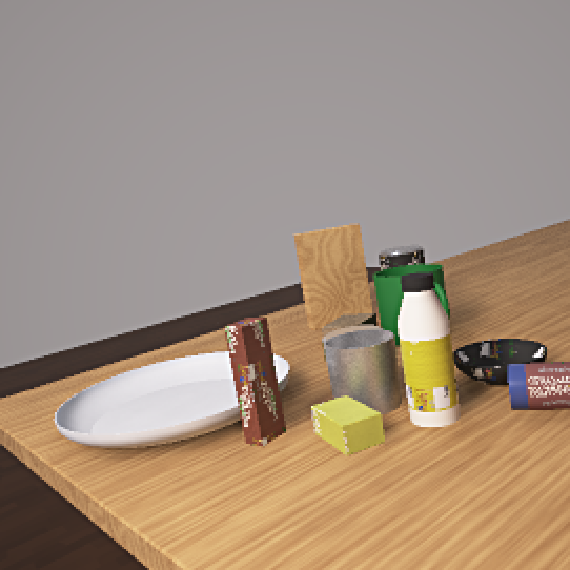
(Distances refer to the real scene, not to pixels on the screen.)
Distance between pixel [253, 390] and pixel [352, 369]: 10.0 centimetres
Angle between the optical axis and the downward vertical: 82°
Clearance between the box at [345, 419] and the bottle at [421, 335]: 4.1 centimetres
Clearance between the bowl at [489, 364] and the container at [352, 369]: 6.0 centimetres
